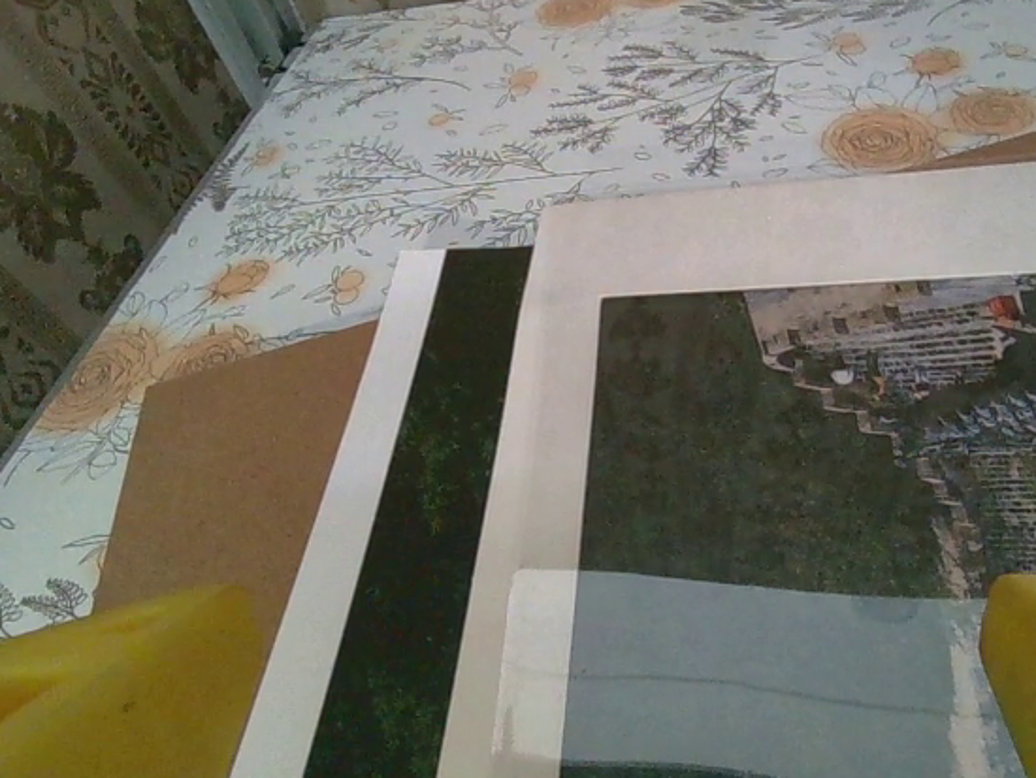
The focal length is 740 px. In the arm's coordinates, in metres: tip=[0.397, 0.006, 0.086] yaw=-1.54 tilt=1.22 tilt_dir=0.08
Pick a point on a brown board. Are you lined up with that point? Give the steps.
Brown board: pixel (219, 477)
Spot straight below the gripper: (668, 757)
Offset right in the image ≈ -0.121 m
Offset up in the image ≈ 0.075 m
Image right, in the arm's axes = (cos(yaw), sin(yaw)) = (cos(-1.54), sin(-1.54)) = (0.031, -1.000)
Image up, in the arm's axes = (-sin(yaw), cos(yaw)) = (1.000, 0.031)
Move = offset right × image right + offset up × image up = -0.121 × (0.031, -1.000) + 0.075 × (1.000, 0.031) = (0.071, 0.123) m
Target = tip + move = (0.397, 0.006) + (0.071, 0.123) = (0.468, 0.129) m
Distance to move = √(0.071² + 0.123²) = 0.142 m
Lined up (within 0.02 m)? 0.142 ≥ 0.02, so no
